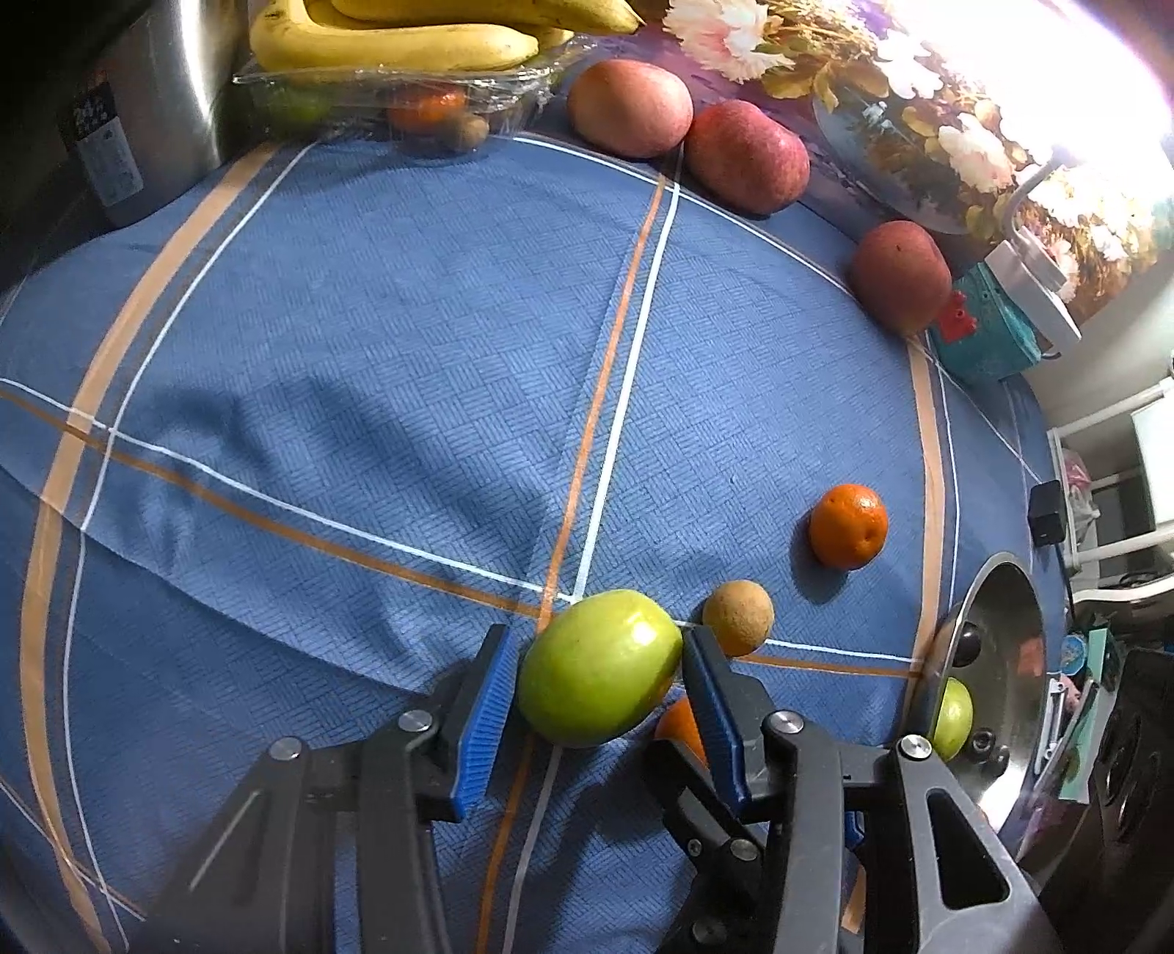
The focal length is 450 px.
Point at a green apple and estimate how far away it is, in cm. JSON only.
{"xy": [601, 667], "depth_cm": 10.9}
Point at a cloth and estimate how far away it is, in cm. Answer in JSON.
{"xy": [348, 412], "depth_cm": 13.3}
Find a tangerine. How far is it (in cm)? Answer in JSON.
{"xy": [850, 521], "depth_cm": 16.1}
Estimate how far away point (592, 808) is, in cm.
13.4
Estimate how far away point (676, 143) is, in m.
0.193
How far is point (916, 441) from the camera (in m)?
0.226
